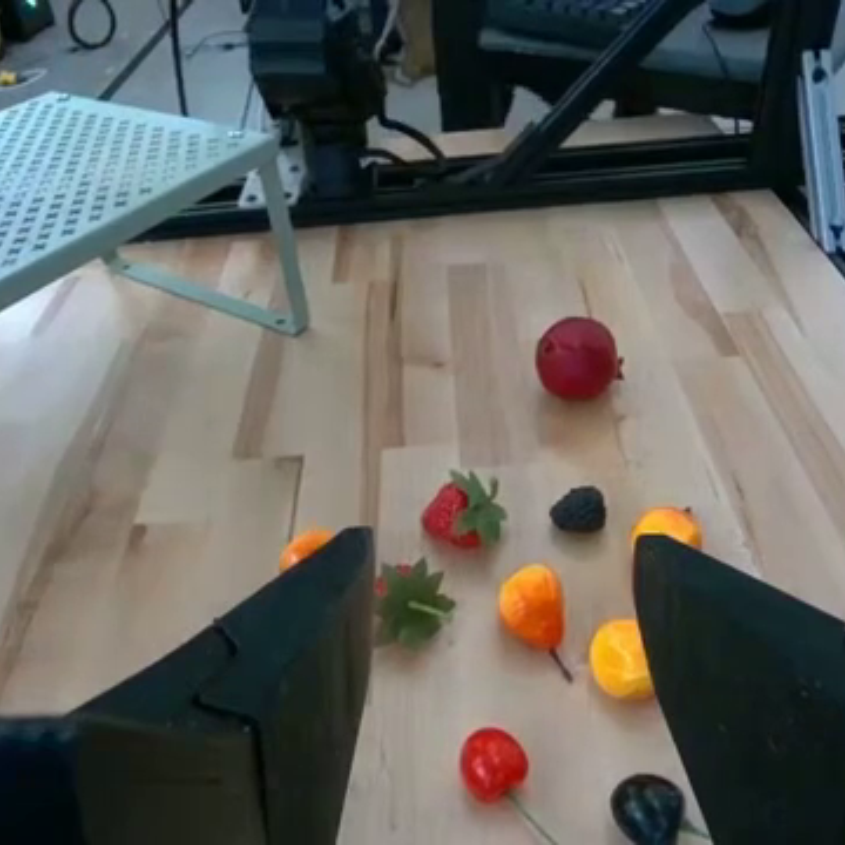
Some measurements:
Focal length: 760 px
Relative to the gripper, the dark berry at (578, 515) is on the right.
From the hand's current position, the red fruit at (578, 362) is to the right.
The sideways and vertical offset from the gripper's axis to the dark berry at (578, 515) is 5.7 cm right and 10.7 cm down.
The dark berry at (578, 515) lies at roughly 36.4 cm from the camera.
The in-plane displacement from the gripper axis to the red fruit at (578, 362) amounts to 6.8 cm right and 5.4 cm down.
